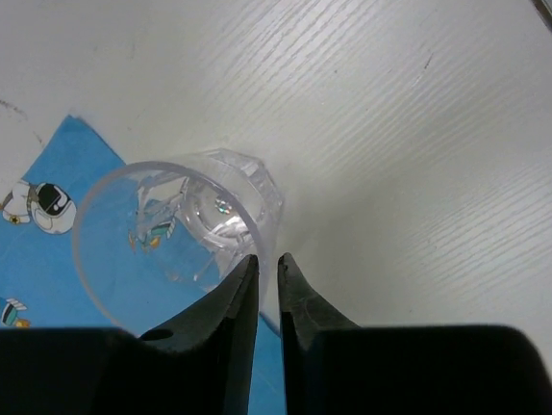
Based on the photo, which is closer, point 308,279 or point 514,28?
point 514,28

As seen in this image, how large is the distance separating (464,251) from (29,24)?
290 millimetres

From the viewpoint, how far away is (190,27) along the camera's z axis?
0.694 ft

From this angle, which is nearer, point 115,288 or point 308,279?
point 308,279

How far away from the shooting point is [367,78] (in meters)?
0.20

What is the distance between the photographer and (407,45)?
19.6cm

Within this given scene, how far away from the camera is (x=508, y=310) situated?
225mm

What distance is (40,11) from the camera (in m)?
0.22

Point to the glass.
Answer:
[179, 232]

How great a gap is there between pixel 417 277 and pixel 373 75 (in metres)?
0.12

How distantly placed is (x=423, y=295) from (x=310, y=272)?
71 mm

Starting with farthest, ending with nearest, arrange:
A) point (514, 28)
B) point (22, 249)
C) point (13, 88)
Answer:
point (22, 249)
point (13, 88)
point (514, 28)

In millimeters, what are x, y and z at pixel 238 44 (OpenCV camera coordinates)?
(-21, -89, 210)

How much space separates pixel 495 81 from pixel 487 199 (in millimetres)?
63

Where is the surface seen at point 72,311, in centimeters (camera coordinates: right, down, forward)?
(-15.0, 7.7, 27.9)

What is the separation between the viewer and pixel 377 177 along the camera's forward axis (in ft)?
0.71

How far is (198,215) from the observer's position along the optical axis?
0.784ft

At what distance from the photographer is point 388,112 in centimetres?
20.6
